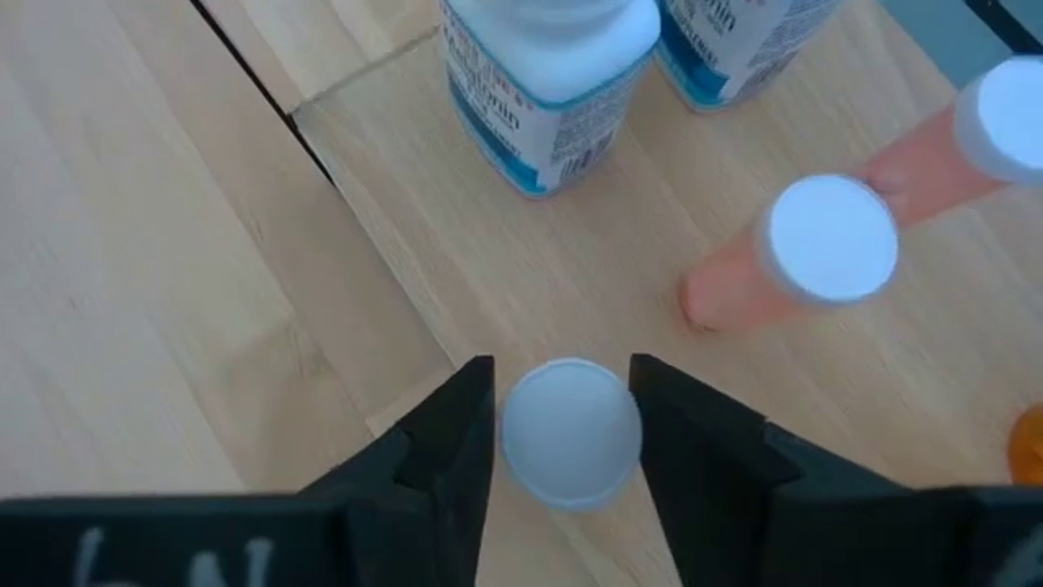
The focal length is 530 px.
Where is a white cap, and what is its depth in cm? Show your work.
Pixel: (571, 410)
Endpoints: (572, 359), (572, 509)
Span in the image = 509 − 359 = 150 px
Physical span ≈ 2.6 cm
Depth = focal length × physical span / span in the image = 530 × 2.6 / 150 = 9.2 cm
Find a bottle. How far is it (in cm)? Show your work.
Pixel: (812, 258)
Endpoints: (774, 203), (798, 308)
Span in the image = √((798 − 774)² + (308 − 203)²) = 108 px
Physical span ≈ 2.2 cm
Depth = focal length × physical span / span in the image = 530 × 2.2 / 108 = 10.8 cm
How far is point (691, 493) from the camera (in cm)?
8.1
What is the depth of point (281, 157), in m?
0.219
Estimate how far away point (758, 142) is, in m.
0.176
